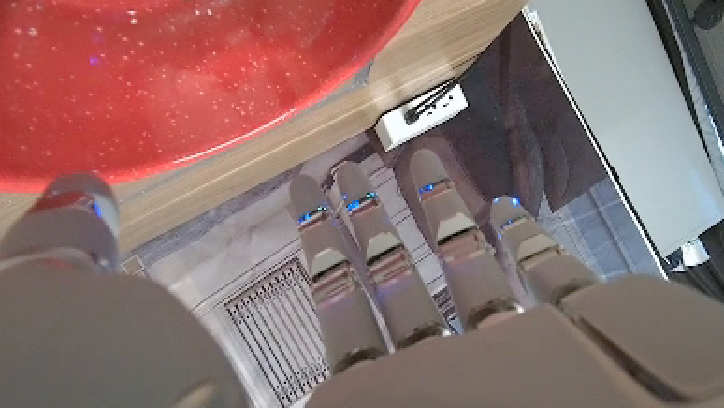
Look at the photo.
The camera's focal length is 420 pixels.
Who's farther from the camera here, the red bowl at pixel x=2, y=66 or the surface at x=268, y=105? surface at x=268, y=105
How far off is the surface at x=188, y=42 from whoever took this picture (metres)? 0.202
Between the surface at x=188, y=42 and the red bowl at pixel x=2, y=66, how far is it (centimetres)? 7.4
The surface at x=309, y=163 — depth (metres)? 0.720
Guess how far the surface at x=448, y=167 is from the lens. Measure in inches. 29.5
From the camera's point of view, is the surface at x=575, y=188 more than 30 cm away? Yes
